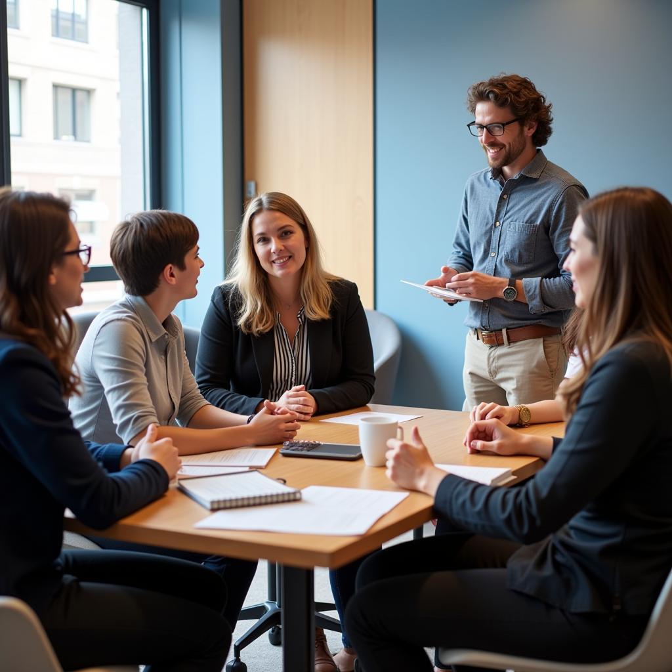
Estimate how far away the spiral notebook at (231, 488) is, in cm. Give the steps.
Edge pixels: (178, 482), (300, 498)
Actual size ~ 22.8 cm
Size in the image = sqrt((300 - 178)**2 + (498 - 482)**2) = 123 px
Focal length ~ 850 px
Depth = focal length * actual size / size in the image = 850 * 22.8 / 123 = 157.6 cm
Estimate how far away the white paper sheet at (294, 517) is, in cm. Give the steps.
Edge pixels: (196, 526), (407, 493)
Actual size ~ 36.6 cm
Size in the image = sqrt((407 - 196)**2 + (526 - 493)**2) = 214 px
Depth = focal length * actual size / size in the image = 850 * 36.6 / 214 = 145.4 cm
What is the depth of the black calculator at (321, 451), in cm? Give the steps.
Edge pixels: (281, 448), (361, 453)
Actual size ~ 18.1 cm
Size in the image = sqrt((361 - 281)**2 + (453 - 448)**2) = 80 px
Depth = focal length * actual size / size in the image = 850 * 18.1 / 80 = 192.3 cm
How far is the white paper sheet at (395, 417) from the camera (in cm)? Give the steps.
Edge pixels: (321, 421), (421, 416)
Actual size ~ 28.0 cm
Size in the image = sqrt((421 - 321)**2 + (421 - 416)**2) = 100 px
Depth = focal length * actual size / size in the image = 850 * 28.0 / 100 = 238.0 cm
